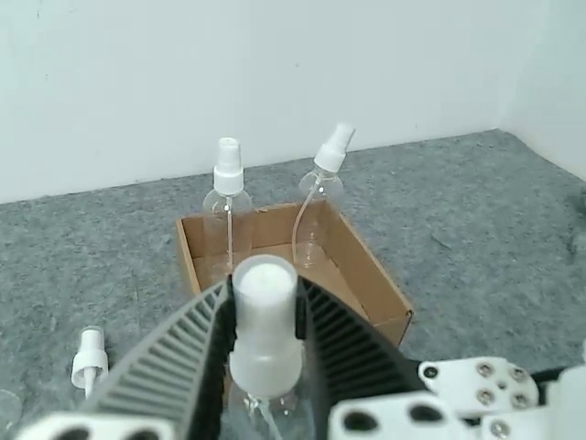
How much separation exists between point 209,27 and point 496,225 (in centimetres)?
51.3

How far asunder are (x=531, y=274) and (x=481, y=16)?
437mm

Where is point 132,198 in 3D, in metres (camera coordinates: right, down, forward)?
(-0.234, -0.037, 0.610)

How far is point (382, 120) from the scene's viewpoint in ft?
2.522

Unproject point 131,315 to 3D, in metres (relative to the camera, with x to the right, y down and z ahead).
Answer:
(-0.182, 0.105, 0.473)

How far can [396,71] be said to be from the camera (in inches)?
27.99

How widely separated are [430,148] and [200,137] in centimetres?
42.4

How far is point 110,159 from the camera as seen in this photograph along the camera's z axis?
2.017ft

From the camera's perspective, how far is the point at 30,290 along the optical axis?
48.6cm

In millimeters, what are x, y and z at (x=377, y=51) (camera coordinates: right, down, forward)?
(140, -277, 669)

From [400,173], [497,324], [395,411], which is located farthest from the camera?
[400,173]

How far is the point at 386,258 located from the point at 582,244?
0.313m

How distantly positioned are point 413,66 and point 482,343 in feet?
1.544

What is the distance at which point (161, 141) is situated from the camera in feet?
2.081

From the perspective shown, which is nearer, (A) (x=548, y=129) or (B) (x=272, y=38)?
(B) (x=272, y=38)

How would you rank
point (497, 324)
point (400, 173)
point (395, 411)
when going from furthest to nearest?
1. point (400, 173)
2. point (497, 324)
3. point (395, 411)

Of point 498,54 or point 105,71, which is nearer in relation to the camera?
point 105,71

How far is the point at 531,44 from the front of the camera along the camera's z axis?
0.785 m

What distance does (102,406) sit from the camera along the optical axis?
7.8 cm

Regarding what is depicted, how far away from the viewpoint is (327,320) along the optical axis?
0.109 m

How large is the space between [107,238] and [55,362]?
6.90 inches

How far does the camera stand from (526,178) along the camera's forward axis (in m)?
0.743
